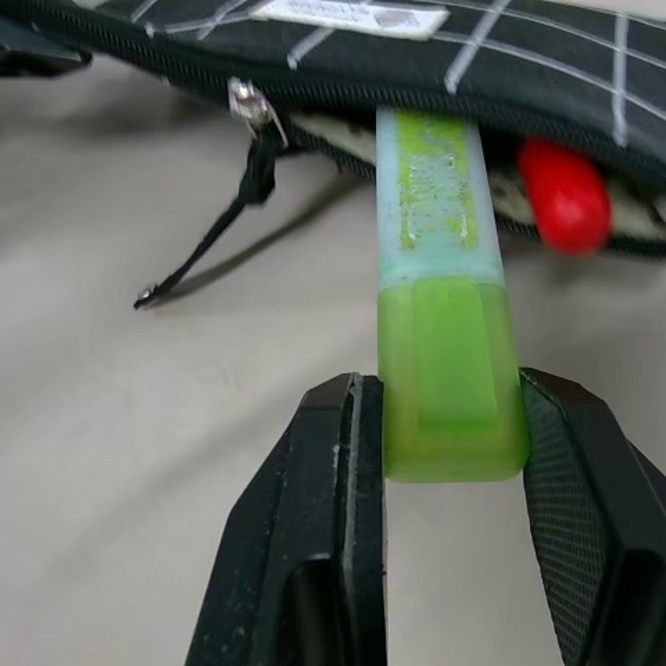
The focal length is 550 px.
**Question:** To move the view from the lime-green highlighter at (446, 350) over to the pouch at (607, 83), should the camera pan right or left?
**Answer:** right

**Question:** If a tracker's offset is estimated x minus true x (rightward positive), and it put the estimate on the lime-green highlighter at (446, 350) when the truth was the pouch at (607, 83), is the offset negative or positive?
**Answer:** negative

**Question:** Using clock directions with 12 straight ahead, is the red marker at (569, 201) nearer 3 o'clock or 9 o'clock for someone in front of the camera facing it?
**Answer:** 9 o'clock

**Question:** Which has less clearance from the photo's top edge, the pouch at (607, 83) or the lime-green highlighter at (446, 350)?
**Answer:** the pouch

